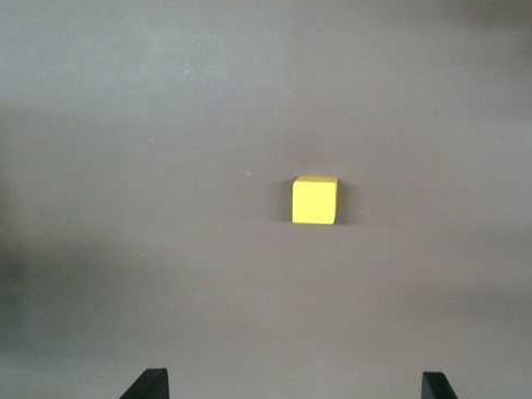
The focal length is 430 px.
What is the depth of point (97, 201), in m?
0.579
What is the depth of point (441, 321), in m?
0.580
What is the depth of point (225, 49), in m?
0.521
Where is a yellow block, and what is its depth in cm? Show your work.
Location: (314, 193)
Edge pixels: (313, 223), (315, 177)
Size in pixels = √((315 - 313)² + (223 - 177)²) = 46 px
Real size ≈ 5.3 cm
Depth = focal length · real size / size in pixels = 430 · 5.3 / 46 = 49.5 cm
